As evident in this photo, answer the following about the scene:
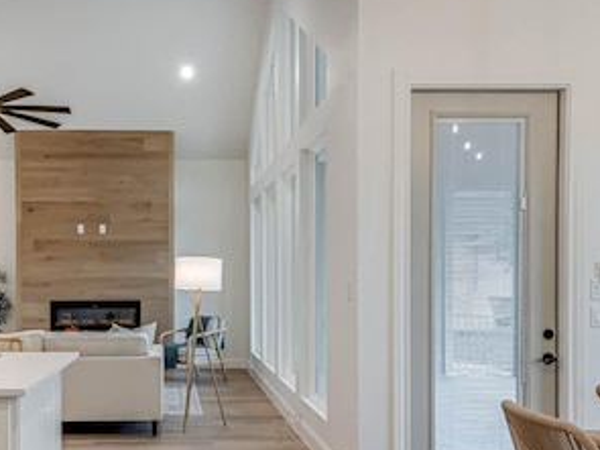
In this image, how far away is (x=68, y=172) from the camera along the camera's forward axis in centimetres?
795

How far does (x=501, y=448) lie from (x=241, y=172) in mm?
6154

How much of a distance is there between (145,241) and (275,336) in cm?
261

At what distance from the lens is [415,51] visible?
3679 millimetres

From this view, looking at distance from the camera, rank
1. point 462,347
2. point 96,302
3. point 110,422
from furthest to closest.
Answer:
1. point 96,302
2. point 110,422
3. point 462,347

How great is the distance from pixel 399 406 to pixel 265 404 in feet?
9.51

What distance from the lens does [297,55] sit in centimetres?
558

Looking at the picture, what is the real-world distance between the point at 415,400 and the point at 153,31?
5530mm

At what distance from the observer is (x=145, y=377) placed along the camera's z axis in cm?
474

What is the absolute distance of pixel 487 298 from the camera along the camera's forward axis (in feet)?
12.3

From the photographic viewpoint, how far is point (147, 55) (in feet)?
24.6

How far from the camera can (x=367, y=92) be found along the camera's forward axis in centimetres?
362

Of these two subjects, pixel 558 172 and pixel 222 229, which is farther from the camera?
pixel 222 229

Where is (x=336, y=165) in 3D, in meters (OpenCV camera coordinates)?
(0.20, -0.36, 3.99)

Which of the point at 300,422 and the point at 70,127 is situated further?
the point at 70,127

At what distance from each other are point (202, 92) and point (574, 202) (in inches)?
212

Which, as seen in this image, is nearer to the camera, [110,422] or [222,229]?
[110,422]

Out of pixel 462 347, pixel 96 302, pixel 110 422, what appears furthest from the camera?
pixel 96 302

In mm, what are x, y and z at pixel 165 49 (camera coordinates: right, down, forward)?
(-1698, -2152, 7509)

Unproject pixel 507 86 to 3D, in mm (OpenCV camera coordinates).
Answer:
(1109, -755, 3752)

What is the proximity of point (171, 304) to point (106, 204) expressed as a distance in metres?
1.63

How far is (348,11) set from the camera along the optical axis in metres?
3.84

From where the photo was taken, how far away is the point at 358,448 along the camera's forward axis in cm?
346
